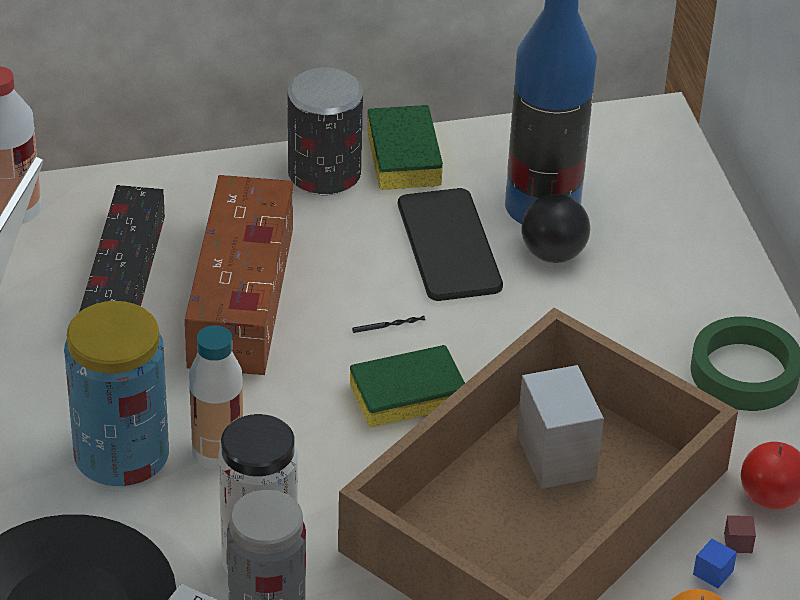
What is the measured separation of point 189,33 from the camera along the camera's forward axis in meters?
2.40

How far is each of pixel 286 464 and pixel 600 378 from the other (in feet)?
1.20

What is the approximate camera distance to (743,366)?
220.0cm

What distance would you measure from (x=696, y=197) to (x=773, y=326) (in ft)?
0.72

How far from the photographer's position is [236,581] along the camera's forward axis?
186.4 centimetres

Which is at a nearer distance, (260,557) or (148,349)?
(260,557)

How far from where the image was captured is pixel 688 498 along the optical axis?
6.737 ft

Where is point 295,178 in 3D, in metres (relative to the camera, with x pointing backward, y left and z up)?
(-2.361, 0.104, 0.121)

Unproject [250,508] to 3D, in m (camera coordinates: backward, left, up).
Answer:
(-1.847, 0.117, -0.163)

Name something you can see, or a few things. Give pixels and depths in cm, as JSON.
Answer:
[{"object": "can", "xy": [325, 131], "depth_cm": 230.3}, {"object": "cube", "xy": [740, 533], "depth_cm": 201.6}]

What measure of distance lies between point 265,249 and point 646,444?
0.40 m

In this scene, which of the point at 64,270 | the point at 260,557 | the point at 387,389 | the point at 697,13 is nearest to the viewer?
the point at 260,557

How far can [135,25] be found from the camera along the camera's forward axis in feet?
7.79

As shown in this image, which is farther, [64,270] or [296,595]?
[64,270]

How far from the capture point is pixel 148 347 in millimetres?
1975

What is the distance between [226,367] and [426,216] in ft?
1.28

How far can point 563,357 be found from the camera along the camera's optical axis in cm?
215.3

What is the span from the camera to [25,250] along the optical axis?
2.29 meters
